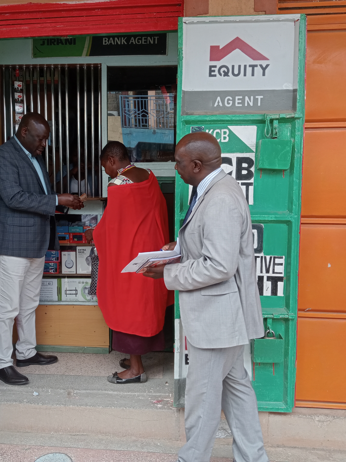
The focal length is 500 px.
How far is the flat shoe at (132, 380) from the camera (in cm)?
325.8
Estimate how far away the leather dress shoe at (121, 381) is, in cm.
325.8
